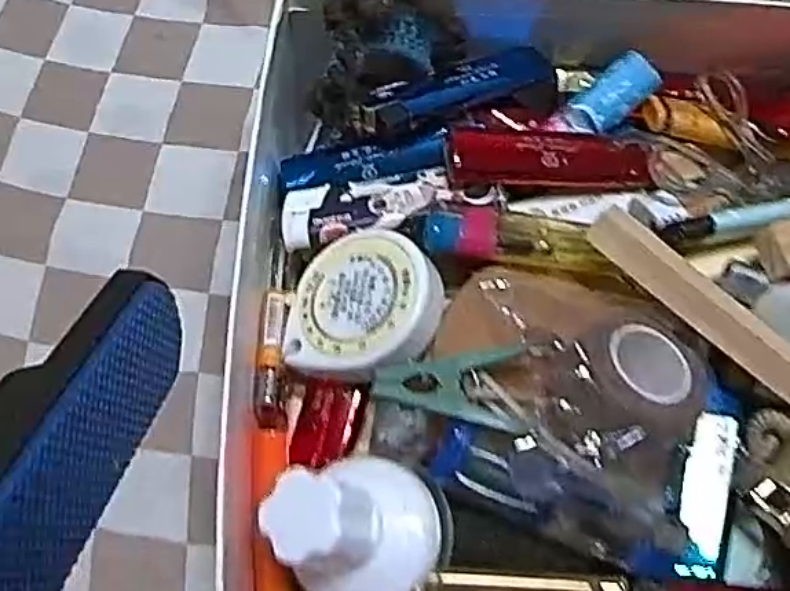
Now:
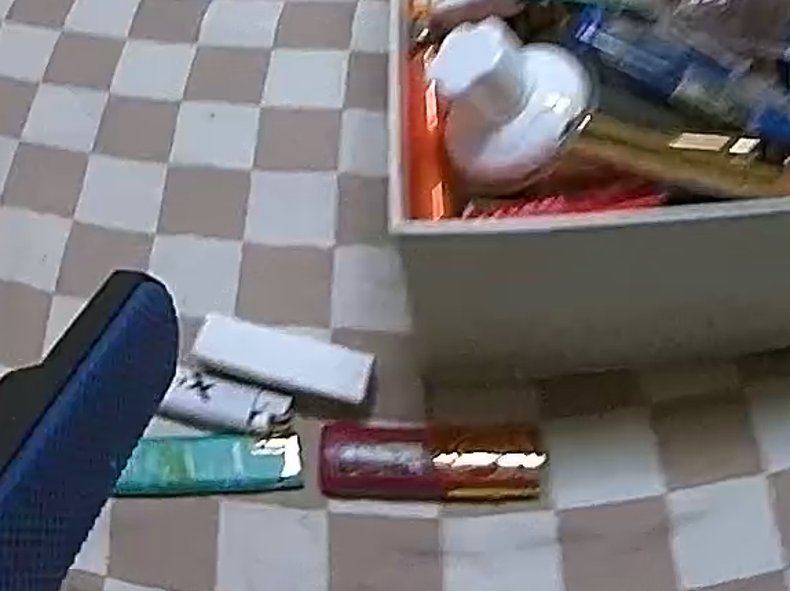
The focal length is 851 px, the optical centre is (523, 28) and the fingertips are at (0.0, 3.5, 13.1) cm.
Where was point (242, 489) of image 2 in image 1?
out of view
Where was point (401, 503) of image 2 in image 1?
out of view
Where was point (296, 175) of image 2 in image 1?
[146, 454]
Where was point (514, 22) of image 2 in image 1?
[372, 397]
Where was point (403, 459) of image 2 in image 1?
out of view
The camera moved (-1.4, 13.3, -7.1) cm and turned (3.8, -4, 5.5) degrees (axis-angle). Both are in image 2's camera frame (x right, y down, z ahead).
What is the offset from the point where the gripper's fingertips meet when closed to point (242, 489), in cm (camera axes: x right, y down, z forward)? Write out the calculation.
In image 1: out of view, so can't triangulate
Depth by eye ~ 24.3 cm
Right of the camera ~ -9.4 cm
Down from the camera ~ 15.5 cm
From the fingertips = (right, down, depth) - fingertips = (-9.4, 15.5, 24.3) - (0.0, 3.5, 13.1) = (-9.4, 12.0, 11.2) cm
Would closing now pinch that exact spot? no
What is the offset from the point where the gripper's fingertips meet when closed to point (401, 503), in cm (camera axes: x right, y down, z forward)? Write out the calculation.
In image 1: out of view, so can't triangulate
Depth by eye ~ 25.0 cm
Right of the camera ~ -4.1 cm
Down from the camera ~ 15.9 cm
From the fingertips = (right, down, depth) - fingertips = (-4.1, 15.9, 25.0) - (0.0, 3.5, 13.1) = (-4.1, 12.4, 11.9) cm
Would closing now pinch that exact spot? no
